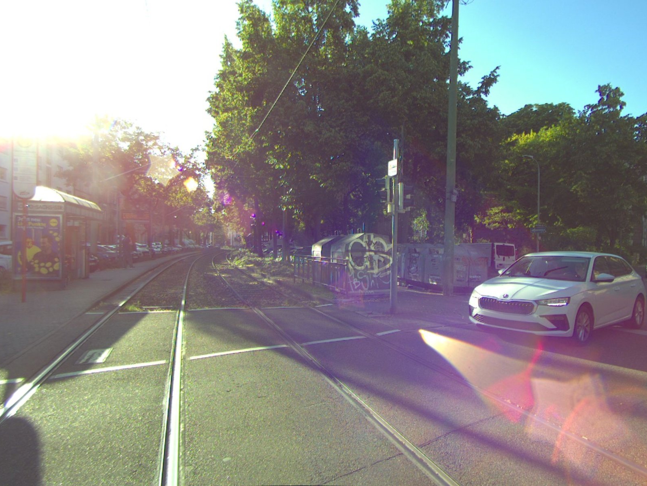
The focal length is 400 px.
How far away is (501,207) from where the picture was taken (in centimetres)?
5007

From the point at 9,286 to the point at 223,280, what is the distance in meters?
6.70

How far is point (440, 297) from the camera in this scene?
10.5 metres

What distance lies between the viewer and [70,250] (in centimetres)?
1418

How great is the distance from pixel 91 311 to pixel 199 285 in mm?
6142

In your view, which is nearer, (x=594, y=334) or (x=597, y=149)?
(x=594, y=334)

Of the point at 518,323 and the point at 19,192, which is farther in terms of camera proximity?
the point at 19,192

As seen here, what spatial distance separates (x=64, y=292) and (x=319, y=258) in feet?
23.8

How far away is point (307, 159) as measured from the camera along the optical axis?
16473 millimetres

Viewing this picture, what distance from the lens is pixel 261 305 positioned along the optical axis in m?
8.96

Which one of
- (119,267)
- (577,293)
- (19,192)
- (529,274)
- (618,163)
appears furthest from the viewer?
(618,163)

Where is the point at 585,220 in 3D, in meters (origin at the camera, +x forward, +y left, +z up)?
(29.67, -18.79, 1.58)

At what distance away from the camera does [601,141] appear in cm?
2990

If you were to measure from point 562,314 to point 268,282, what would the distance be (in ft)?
34.0

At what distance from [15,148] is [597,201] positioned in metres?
34.1

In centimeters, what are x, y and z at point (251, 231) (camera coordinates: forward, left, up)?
(4343, 796, 117)

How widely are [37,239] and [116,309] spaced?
17.3ft

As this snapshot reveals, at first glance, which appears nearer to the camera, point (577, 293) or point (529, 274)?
point (577, 293)

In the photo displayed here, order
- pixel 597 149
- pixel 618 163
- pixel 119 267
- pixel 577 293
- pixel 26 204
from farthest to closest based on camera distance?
pixel 618 163 > pixel 597 149 > pixel 119 267 > pixel 26 204 > pixel 577 293

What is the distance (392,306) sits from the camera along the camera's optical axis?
355 inches

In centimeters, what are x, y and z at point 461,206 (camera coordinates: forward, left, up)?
(3245, -1101, 279)

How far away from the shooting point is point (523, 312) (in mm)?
6629

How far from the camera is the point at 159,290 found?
1263 centimetres
